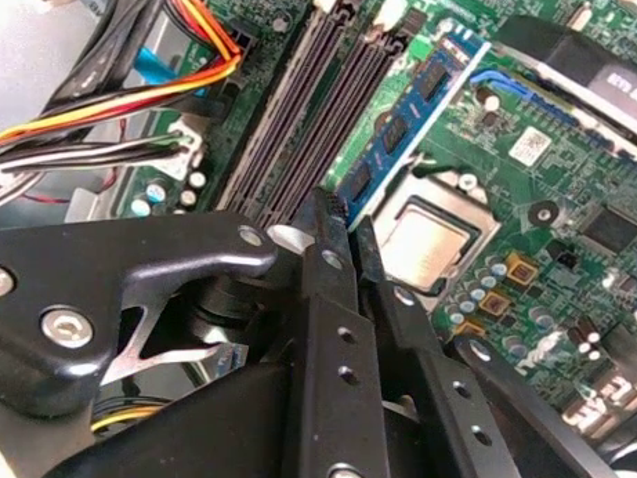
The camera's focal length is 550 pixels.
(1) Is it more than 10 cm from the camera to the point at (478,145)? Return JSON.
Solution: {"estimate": true}
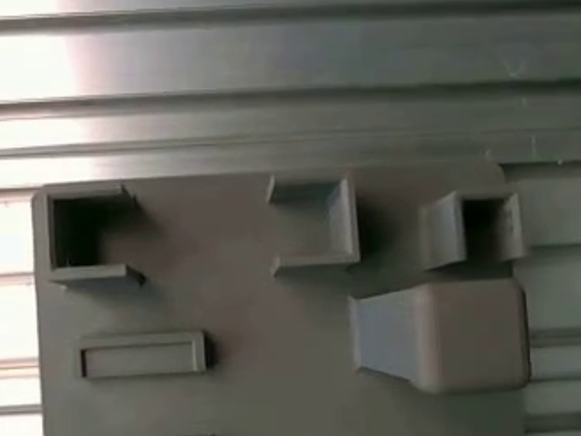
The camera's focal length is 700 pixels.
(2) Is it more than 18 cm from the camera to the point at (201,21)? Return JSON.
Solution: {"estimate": true}
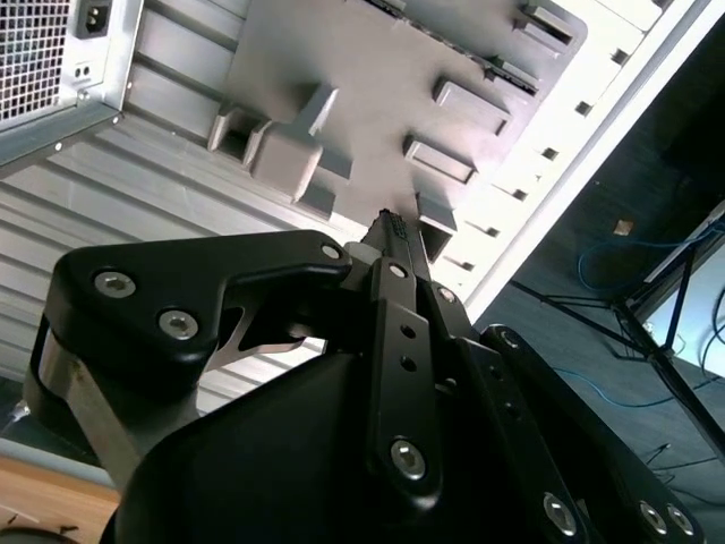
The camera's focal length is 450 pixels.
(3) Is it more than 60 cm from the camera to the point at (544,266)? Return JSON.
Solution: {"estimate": true}
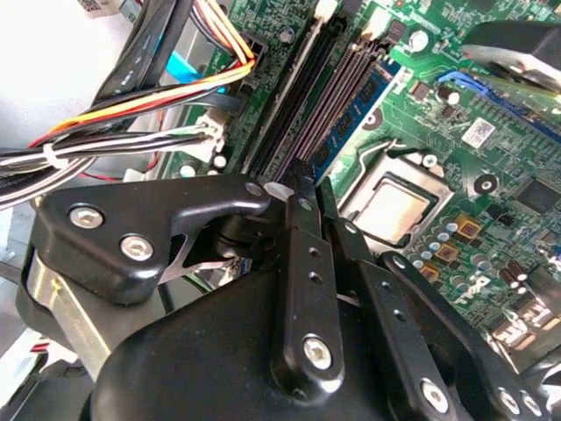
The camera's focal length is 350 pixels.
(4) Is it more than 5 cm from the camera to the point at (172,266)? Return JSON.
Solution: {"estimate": true}
